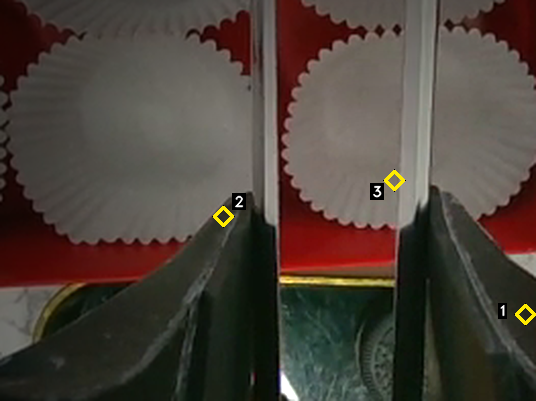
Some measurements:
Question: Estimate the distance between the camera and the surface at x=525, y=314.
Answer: 3.5 in

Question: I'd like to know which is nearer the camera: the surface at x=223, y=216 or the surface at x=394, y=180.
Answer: the surface at x=223, y=216

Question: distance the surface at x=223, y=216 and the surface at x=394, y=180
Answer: 5.4 in

